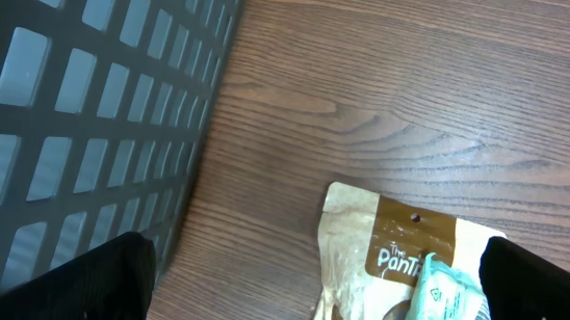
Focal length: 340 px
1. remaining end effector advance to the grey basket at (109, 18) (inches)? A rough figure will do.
About 3 in
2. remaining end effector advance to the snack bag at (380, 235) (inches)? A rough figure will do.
About 6 in
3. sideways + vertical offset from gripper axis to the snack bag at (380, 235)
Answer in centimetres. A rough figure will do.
6 cm to the right; 12 cm down
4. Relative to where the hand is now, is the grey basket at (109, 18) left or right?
Left
